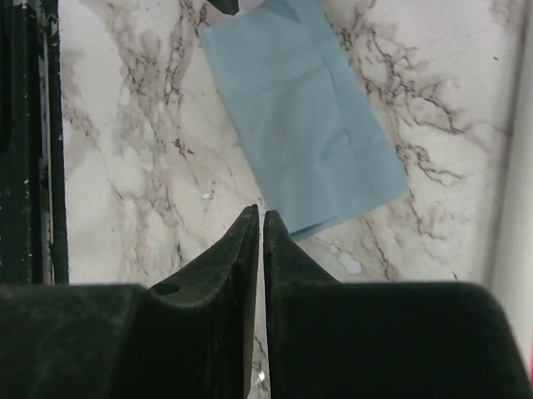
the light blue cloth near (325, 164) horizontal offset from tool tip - right: 3 cm
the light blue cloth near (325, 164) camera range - 20 cm
